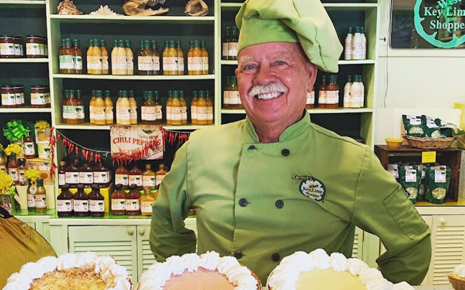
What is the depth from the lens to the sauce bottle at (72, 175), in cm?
314.1
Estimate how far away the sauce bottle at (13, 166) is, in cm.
318.2
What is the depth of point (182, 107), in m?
3.172
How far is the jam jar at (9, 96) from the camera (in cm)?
313.9
